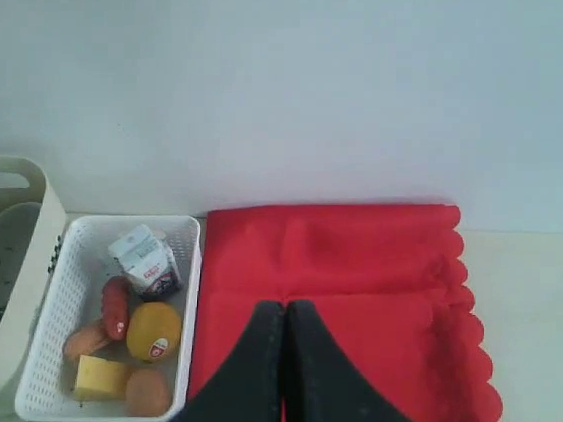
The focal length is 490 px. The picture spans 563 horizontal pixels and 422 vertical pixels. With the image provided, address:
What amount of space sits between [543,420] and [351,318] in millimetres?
213

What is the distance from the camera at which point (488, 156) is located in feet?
1.68

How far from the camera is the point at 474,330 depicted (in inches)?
21.17

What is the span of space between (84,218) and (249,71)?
0.27 meters

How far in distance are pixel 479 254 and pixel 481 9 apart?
32.8cm

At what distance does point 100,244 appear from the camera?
592mm

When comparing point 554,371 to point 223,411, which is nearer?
point 223,411

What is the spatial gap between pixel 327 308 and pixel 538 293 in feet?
0.81

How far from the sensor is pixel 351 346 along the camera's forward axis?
0.55 meters

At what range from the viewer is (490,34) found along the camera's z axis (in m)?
0.39

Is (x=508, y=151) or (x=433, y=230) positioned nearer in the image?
(x=508, y=151)

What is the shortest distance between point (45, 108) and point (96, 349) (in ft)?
0.85

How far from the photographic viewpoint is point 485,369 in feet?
1.69

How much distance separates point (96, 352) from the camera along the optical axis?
0.55 meters

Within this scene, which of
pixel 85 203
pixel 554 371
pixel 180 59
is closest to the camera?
pixel 180 59

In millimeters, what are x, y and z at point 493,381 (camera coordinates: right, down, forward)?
(224, 180, 530)

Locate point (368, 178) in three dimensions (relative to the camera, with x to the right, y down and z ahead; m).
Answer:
(0.099, -0.037, 0.562)

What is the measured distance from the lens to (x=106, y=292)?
0.57m

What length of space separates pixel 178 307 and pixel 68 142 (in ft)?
0.74

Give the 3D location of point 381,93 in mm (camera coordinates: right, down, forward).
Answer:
(92, -109, 453)

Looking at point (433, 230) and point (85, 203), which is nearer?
point (433, 230)

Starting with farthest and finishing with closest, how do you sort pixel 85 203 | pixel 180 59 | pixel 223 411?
1. pixel 85 203
2. pixel 180 59
3. pixel 223 411

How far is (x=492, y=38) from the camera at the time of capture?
39.6 cm
